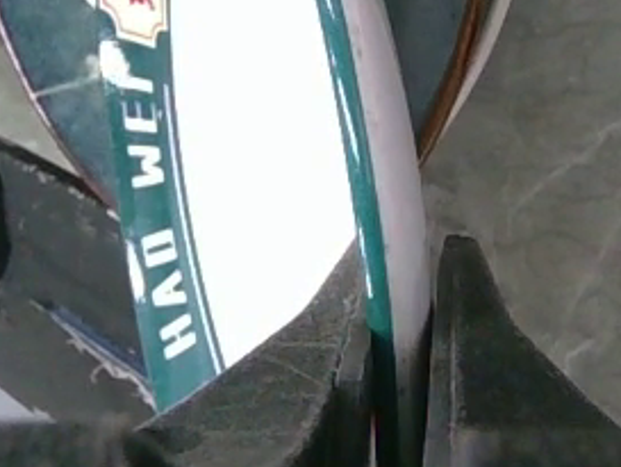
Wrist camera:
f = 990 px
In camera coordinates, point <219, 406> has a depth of 8.6 centimetres.
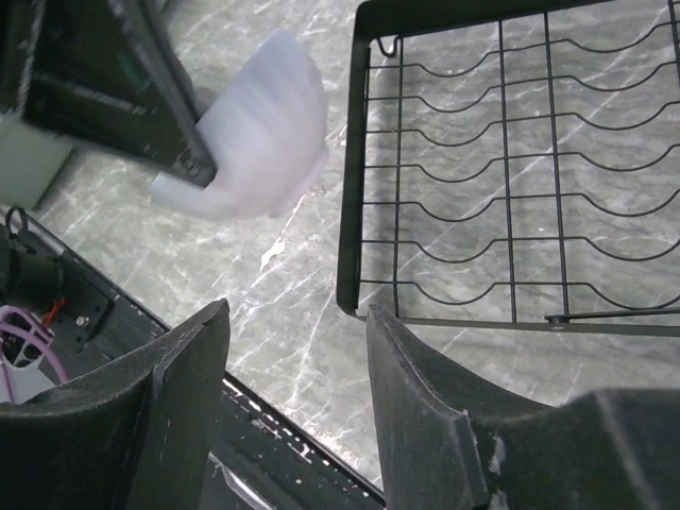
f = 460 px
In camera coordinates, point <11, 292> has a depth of 46.4 centimetres.
